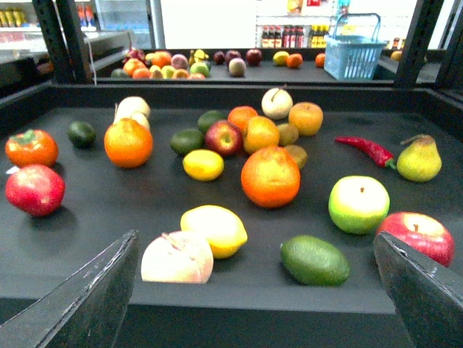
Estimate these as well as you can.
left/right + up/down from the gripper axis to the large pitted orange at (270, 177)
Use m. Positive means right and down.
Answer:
[0.052, 0.159]
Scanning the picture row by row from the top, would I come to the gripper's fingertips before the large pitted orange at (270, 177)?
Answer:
No.
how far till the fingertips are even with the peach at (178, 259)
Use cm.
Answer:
14.6
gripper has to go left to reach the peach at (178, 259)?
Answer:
Yes.
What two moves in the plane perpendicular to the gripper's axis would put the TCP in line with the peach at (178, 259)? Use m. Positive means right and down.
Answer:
[-0.065, 0.159]
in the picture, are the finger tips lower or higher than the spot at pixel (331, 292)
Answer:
Higher.
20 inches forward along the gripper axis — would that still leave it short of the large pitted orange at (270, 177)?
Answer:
No.
